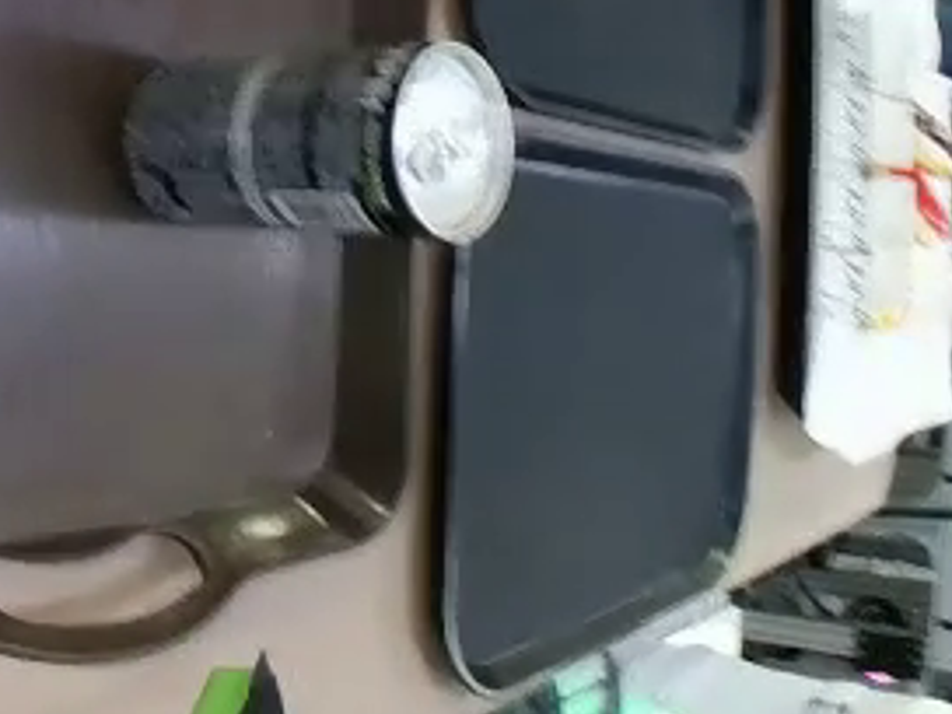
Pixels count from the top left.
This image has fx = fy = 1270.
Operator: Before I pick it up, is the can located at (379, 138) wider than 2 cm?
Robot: yes
